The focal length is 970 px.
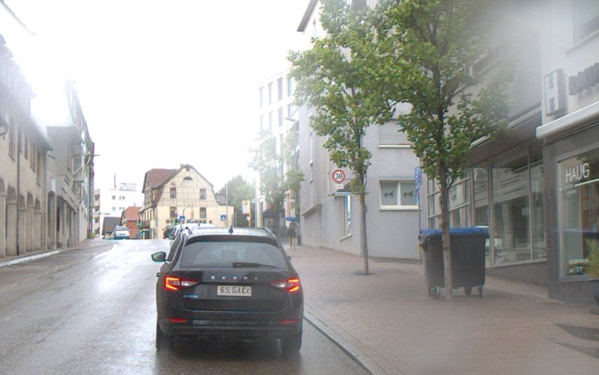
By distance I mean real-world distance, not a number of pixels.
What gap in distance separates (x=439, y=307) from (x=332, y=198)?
3618 centimetres

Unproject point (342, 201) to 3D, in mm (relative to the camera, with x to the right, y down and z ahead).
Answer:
(2249, 691, 50375)

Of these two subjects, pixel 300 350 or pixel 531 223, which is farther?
pixel 531 223

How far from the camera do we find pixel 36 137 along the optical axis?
184 feet

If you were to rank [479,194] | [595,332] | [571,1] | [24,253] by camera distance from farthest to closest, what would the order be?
1. [24,253]
2. [479,194]
3. [571,1]
4. [595,332]

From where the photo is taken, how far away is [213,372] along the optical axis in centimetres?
1023

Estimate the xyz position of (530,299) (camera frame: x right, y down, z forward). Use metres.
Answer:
(4.19, 1.94, 17.75)

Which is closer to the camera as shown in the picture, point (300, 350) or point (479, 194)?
point (300, 350)

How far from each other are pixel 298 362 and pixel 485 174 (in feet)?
57.1

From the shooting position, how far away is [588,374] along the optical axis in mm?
9860

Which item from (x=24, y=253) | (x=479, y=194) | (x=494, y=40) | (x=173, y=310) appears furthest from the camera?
(x=24, y=253)

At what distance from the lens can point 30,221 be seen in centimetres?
5549

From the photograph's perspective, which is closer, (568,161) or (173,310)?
(173,310)

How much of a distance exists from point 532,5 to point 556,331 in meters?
8.30

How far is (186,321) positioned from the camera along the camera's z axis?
34.5ft

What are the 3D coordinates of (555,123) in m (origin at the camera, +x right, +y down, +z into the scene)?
(4.60, -1.10, 17.70)

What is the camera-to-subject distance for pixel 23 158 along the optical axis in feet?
167

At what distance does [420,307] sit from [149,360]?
726 centimetres

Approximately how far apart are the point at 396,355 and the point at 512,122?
10.0 m

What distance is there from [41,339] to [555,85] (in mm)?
10096

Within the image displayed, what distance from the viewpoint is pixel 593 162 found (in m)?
19.6

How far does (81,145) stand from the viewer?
66.3 m

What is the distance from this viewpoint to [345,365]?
1079 centimetres
